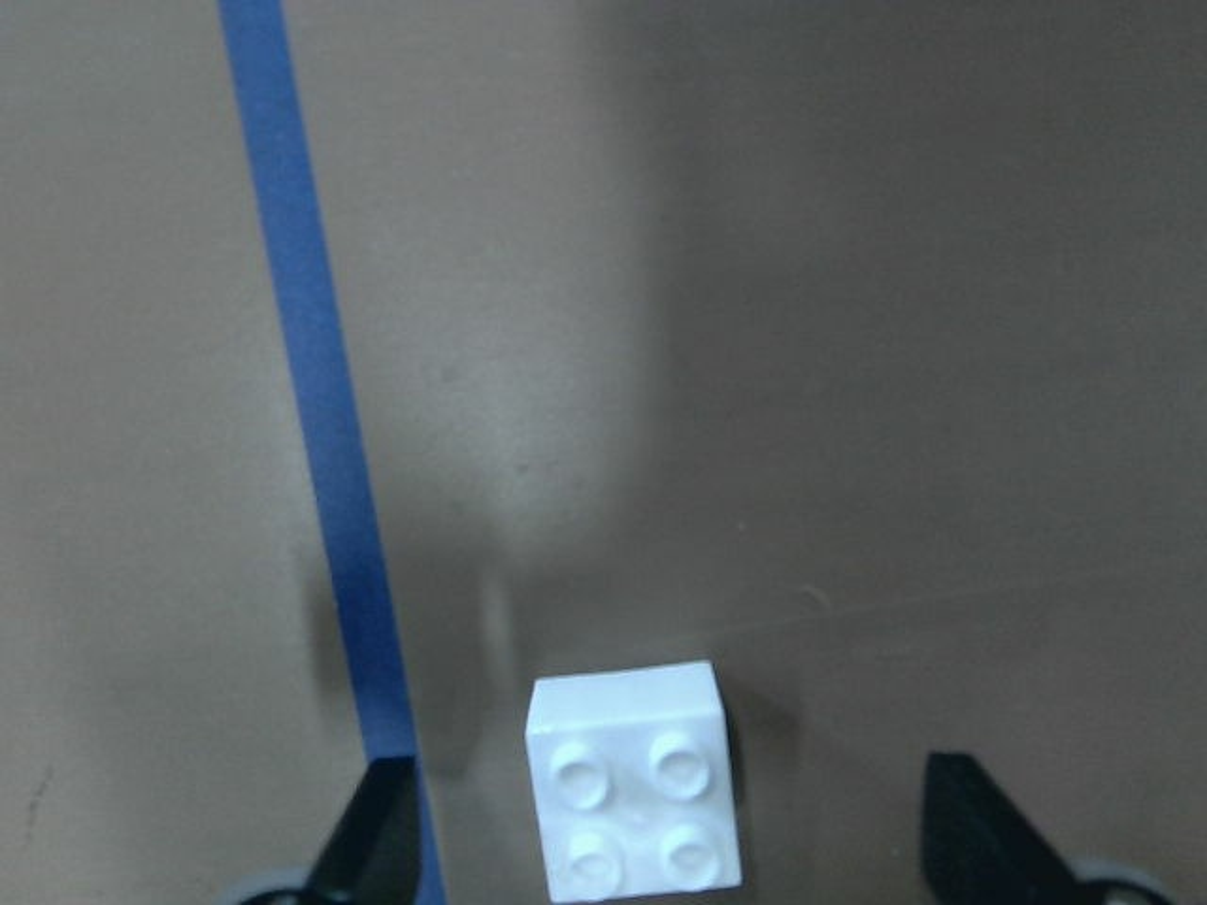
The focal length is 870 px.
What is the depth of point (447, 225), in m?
0.15
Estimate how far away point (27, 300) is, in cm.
15.1
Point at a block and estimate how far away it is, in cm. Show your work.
Pixel: (627, 745)
Opposite edges: (533, 793), (730, 772)
Span in pixels = √((730 - 533)² + (793 - 772)²) = 198 px
Real span ≈ 3.2 cm
Depth = focal length · real span / span in pixels = 870 · 3.2 / 198 = 14.1 cm
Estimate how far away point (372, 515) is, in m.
0.16
